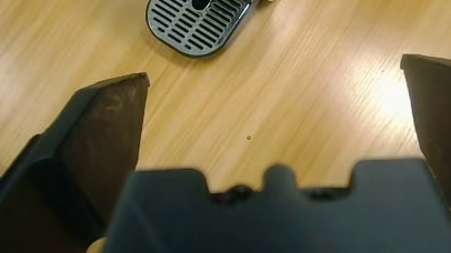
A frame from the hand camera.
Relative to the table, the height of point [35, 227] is two hundred forty-four millimetres.
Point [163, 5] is twenty-six millimetres above the table.
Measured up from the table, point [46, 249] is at two hundred forty millimetres.
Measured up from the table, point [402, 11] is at zero millimetres.
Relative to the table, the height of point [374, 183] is two hundred sixty-two millimetres.
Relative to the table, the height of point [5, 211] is two hundred fifty-two millimetres.
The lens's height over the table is three hundred eighteen millimetres.
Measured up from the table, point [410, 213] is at two hundred sixty-six millimetres.
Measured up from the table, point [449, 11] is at zero millimetres.
